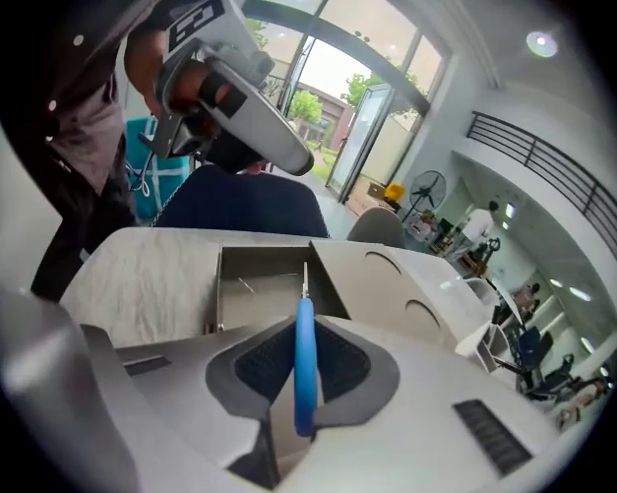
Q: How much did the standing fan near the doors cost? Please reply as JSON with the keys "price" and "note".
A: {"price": null, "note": "The photo can't show what the fan cost."}
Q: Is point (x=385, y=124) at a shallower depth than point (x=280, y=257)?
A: Nope
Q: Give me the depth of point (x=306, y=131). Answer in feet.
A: 7.5 ft
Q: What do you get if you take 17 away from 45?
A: It's 28.
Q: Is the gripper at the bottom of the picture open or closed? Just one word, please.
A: Closed
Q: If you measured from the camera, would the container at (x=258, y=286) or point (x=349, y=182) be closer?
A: The container at (x=258, y=286)
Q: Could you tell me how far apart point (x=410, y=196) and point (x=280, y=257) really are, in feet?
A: 9.2 ft
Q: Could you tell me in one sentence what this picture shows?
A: A wide-angle view from a gripper holding a slim blue object over a table with a shallow open box, while a person holds another device nearby in a bright hall with open glass doors.
